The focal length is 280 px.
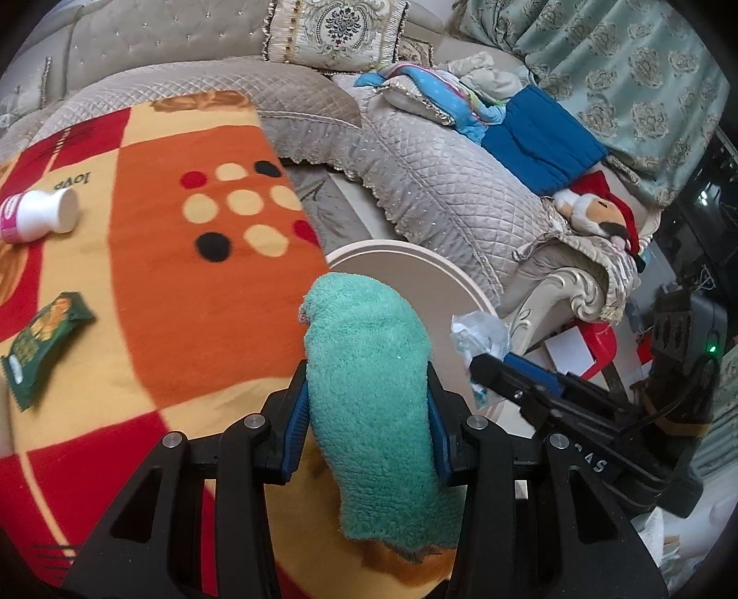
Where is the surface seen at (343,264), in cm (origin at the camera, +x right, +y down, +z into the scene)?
(-2.6, -4.2, 33.0)

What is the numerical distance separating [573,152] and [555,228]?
36.1 centimetres

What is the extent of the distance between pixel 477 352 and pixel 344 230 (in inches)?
34.53

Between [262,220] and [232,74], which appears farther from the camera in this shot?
[232,74]

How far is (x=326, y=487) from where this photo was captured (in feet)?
0.42

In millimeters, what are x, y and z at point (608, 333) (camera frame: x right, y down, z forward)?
(935, 126, 791)

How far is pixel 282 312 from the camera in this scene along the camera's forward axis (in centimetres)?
18.0

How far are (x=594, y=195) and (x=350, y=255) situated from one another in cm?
98.1

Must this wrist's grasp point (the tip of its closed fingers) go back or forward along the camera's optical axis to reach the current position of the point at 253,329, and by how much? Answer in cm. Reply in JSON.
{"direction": "forward", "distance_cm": 3.5}

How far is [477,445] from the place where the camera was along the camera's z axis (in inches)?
2.75

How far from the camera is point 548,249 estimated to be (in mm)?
545

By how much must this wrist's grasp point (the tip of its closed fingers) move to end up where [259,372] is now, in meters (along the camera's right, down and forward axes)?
(-0.061, 0.007, 0.023)

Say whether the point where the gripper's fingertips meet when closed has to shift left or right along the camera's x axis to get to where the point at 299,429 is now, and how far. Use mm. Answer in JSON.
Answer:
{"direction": "left", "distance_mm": 21}

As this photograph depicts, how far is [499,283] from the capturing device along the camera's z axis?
63.8 cm

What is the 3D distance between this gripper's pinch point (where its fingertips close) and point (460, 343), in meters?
0.07

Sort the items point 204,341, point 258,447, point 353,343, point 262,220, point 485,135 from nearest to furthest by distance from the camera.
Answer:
point 258,447, point 353,343, point 204,341, point 262,220, point 485,135

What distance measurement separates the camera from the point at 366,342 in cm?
10.3

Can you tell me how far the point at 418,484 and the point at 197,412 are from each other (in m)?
0.12

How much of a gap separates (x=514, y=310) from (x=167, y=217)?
0.73 meters

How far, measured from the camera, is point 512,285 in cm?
63.9

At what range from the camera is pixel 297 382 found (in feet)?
0.33

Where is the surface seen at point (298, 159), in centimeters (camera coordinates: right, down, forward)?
(-27.0, -57.3, 102.8)

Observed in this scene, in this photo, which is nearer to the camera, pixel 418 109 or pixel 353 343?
pixel 353 343

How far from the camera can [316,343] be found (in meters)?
0.11

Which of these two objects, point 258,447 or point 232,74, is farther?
point 232,74

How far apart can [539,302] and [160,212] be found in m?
0.71

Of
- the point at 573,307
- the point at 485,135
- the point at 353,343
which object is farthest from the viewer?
the point at 485,135
